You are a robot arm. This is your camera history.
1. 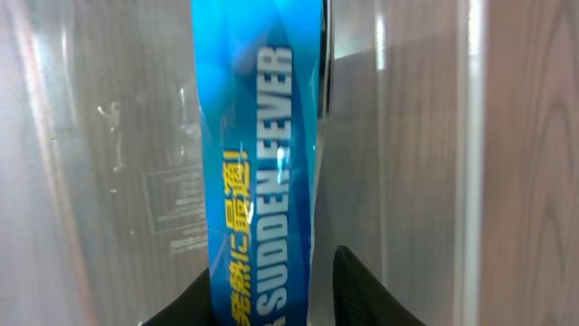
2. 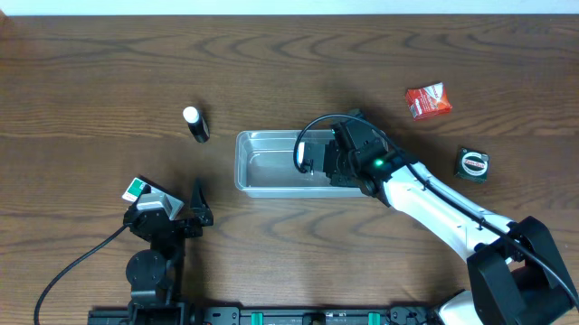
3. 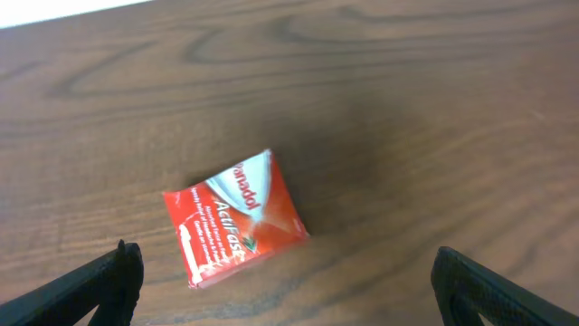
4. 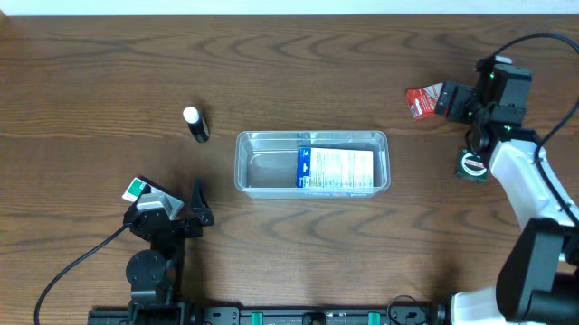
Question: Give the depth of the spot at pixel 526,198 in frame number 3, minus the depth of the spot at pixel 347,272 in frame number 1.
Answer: 5.9 inches

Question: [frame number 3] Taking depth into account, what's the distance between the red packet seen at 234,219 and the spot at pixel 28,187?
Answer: around 7.9 inches

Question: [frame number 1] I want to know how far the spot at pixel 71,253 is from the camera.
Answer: around 5.1 inches

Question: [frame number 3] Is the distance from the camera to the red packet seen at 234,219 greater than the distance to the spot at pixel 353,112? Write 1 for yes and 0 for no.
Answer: 0

